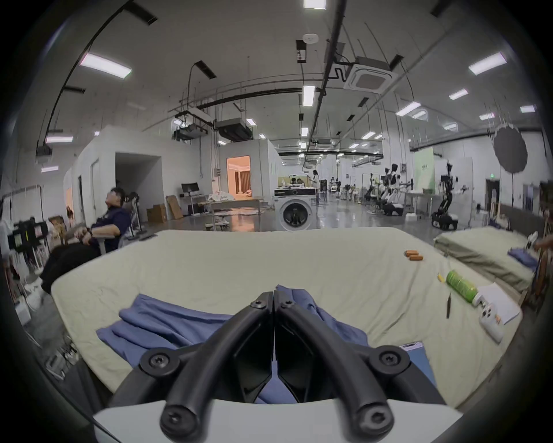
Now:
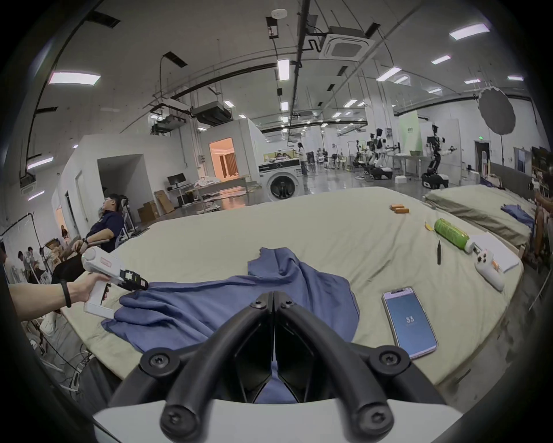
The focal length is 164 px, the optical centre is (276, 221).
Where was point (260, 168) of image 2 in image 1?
[275, 192]
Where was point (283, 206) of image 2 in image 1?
[298, 240]
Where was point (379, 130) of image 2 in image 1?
[395, 165]
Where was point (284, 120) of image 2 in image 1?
[302, 146]
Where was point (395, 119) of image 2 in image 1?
[410, 155]
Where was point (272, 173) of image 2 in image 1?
[286, 199]
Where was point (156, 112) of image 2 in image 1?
[180, 119]
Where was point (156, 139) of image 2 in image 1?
[176, 144]
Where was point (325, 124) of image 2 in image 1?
[341, 153]
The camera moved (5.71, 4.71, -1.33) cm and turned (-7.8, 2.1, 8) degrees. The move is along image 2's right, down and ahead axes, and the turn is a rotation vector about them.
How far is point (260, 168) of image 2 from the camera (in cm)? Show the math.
Same point in image 1: (275, 192)
Lens distortion: small
Corrected for the turn = (275, 192) rotated by (7.8, -2.1, -8) degrees = (263, 169)
Shift in x = 263 - 260 = 3 px, too small to triangulate
Depth ~ 219.7 cm
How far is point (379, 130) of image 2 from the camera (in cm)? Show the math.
Same point in image 1: (395, 165)
Lens distortion: too large to triangulate
Depth ~ 373.2 cm
